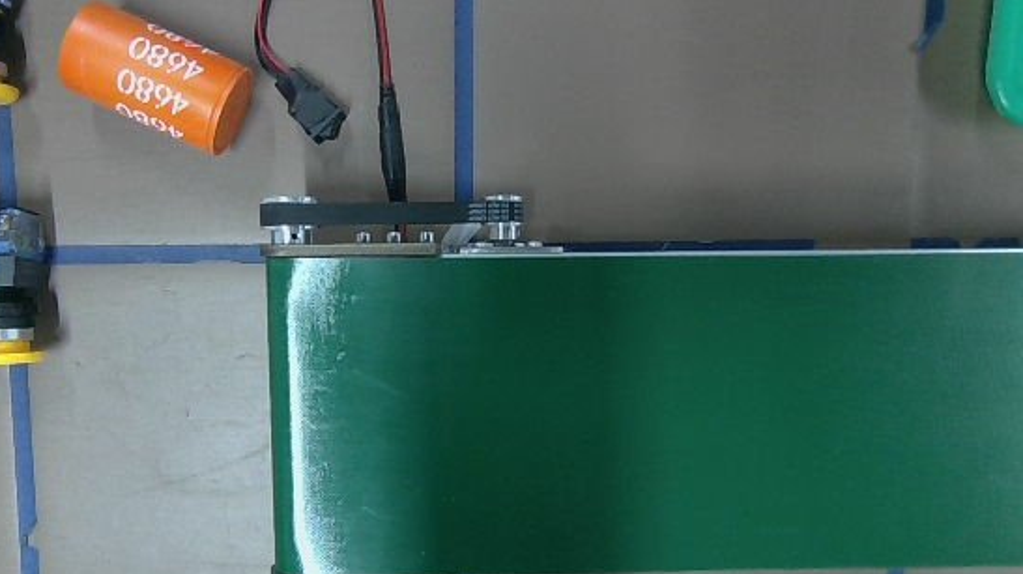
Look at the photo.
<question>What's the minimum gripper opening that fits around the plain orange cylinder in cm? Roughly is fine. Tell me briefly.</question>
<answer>Close to 4 centimetres.</answer>
